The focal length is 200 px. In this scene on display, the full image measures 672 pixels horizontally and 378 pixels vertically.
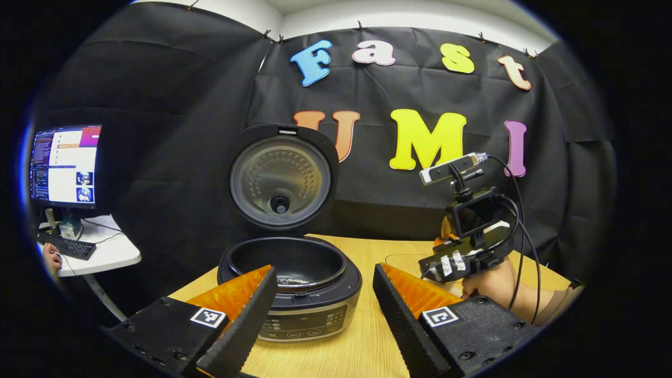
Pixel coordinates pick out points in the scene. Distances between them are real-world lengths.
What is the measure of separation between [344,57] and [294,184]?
2.957 ft

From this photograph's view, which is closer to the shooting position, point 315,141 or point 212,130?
point 315,141

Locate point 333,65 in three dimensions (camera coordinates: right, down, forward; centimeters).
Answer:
(-0.7, -73.2, 83.9)

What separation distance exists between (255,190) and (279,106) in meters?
0.76

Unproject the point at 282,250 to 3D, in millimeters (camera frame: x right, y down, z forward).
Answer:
(-103, 136, 356)

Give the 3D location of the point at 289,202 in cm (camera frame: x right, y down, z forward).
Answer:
(-8.8, 2.9, 37.0)

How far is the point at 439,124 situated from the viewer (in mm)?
684

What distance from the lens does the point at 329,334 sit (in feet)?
0.67

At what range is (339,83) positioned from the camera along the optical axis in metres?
0.84

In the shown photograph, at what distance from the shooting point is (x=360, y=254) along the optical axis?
2.077ft

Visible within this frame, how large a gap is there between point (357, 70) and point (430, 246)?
971 millimetres

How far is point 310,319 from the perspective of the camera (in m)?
0.18

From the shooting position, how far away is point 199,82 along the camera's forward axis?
632 millimetres

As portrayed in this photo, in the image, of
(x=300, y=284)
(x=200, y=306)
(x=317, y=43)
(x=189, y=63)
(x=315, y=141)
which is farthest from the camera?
(x=317, y=43)

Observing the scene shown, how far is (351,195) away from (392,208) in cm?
18.0

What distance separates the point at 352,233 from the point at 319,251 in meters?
0.50

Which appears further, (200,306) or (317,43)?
(317,43)

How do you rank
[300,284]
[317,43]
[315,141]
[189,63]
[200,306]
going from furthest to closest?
[317,43]
[189,63]
[315,141]
[300,284]
[200,306]

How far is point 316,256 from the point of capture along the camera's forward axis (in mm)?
355

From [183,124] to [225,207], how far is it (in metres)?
0.49

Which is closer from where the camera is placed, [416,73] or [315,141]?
[315,141]

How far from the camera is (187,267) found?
674 mm

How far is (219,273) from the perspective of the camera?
8.32 inches
